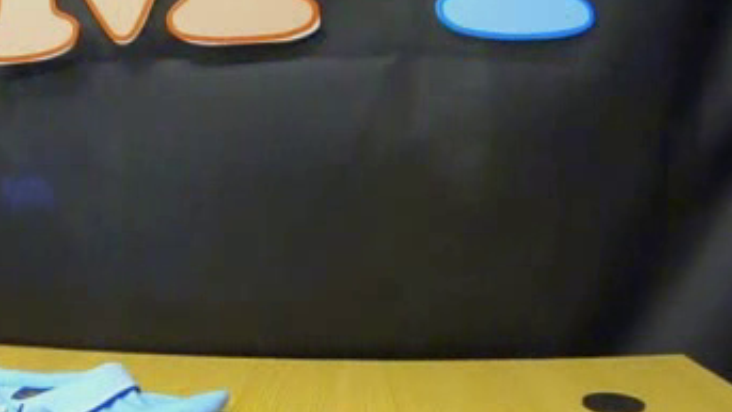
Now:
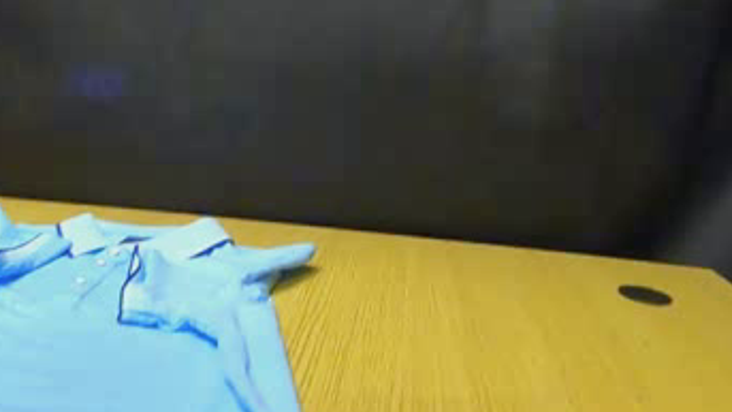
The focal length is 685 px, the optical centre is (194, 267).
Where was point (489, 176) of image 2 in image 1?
[428, 283]
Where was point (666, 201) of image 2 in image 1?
[626, 291]
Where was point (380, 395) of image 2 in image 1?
out of view
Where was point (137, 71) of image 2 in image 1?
[27, 192]
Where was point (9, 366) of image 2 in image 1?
out of view
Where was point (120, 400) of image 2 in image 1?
out of view
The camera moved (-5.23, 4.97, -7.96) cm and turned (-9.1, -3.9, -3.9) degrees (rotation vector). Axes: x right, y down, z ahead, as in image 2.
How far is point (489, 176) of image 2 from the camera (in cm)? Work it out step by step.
In image 1: (428, 283)
Lens distortion: too large to triangulate
Estimated depth ≈ 72.7 cm
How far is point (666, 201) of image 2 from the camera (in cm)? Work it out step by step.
In image 1: (626, 291)
Lens distortion: too large to triangulate
Estimated depth ≈ 67.5 cm
